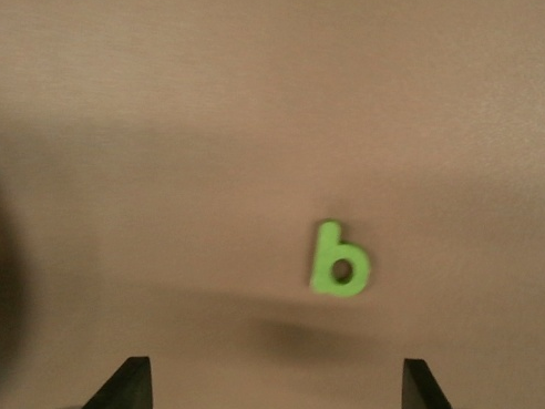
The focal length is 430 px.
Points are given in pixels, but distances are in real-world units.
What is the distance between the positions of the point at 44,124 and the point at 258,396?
16.2 cm

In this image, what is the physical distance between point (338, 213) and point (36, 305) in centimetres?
15.5

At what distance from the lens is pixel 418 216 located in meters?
0.184

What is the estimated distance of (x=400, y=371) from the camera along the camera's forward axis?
0.641 ft

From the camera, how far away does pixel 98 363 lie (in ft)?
0.714

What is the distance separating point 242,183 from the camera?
194 mm

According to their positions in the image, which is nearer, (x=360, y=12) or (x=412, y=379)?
(x=412, y=379)

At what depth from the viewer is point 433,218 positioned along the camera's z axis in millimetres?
183

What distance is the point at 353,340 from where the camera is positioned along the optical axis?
197 mm

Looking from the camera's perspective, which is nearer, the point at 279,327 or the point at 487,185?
the point at 487,185

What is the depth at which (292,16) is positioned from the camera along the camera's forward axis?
7.09 inches

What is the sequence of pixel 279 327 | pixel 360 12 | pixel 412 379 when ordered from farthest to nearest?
pixel 279 327 > pixel 360 12 > pixel 412 379

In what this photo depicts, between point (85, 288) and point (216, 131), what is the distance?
0.100 m

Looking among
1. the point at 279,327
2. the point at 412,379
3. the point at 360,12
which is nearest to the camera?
the point at 412,379

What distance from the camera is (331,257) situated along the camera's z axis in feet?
0.607

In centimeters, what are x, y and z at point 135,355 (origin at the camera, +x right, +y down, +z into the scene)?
(-6.7, 7.5, 21.4)

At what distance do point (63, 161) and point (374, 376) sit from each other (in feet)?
0.580

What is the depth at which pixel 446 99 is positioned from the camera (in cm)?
17.5

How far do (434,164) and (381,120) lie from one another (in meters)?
0.030

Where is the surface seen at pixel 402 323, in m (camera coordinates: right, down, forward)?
(0.060, 0.055, 0.192)

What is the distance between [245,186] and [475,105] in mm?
104

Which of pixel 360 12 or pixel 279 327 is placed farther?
pixel 279 327

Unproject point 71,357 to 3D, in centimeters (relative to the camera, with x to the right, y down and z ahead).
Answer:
(-10.1, 7.7, 21.9)
